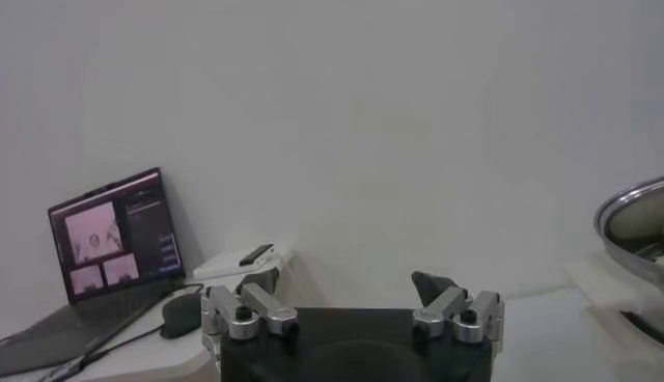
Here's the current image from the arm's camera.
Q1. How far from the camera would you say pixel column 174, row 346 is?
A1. 449 mm

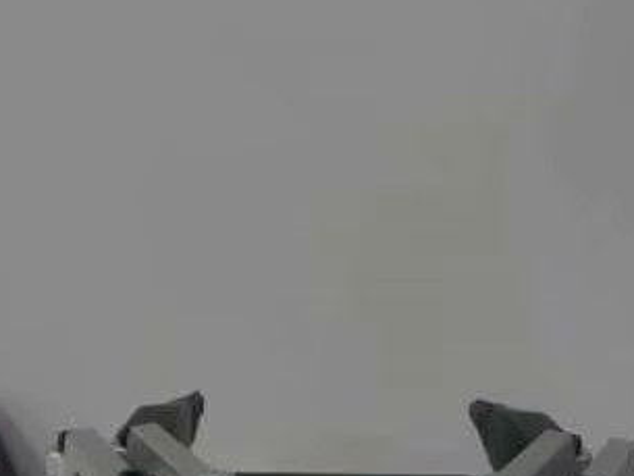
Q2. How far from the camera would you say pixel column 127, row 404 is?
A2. 753 mm

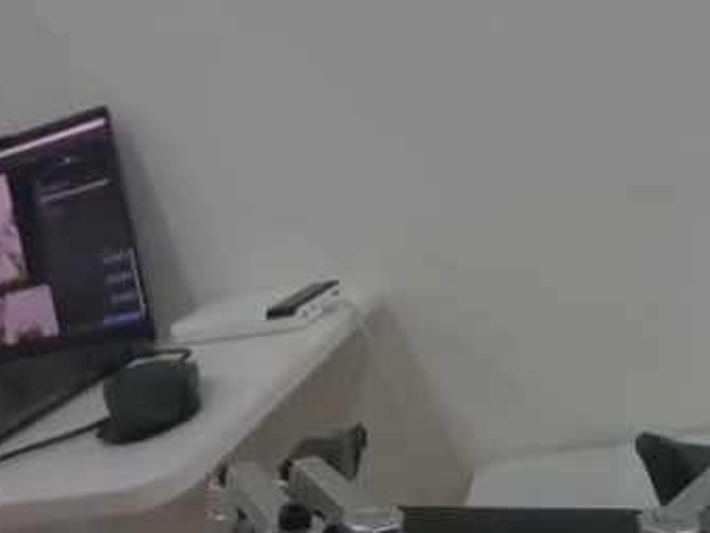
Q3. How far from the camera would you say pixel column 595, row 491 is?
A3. 604 mm

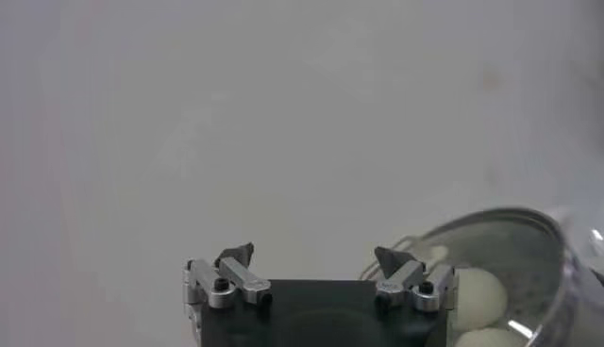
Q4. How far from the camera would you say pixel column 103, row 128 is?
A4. 626 mm

